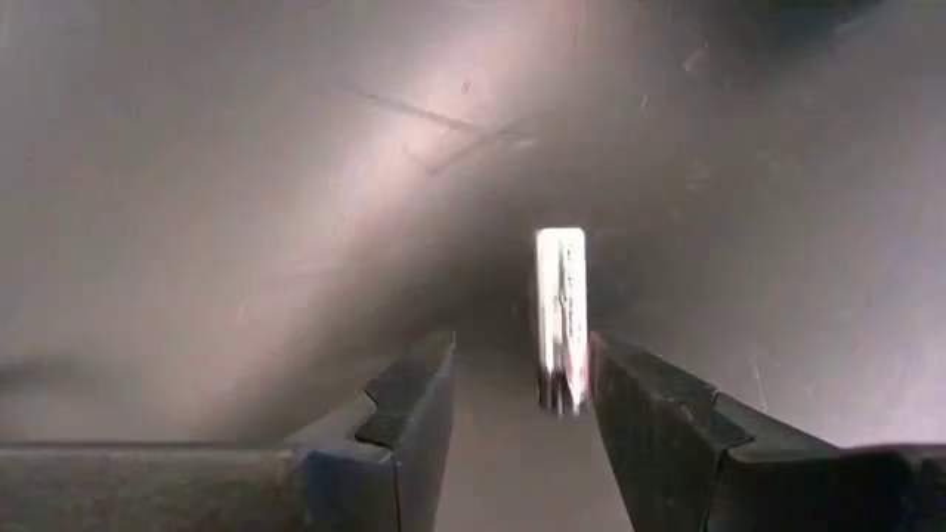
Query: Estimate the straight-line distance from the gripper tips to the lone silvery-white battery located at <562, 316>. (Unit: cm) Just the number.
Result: 2.5
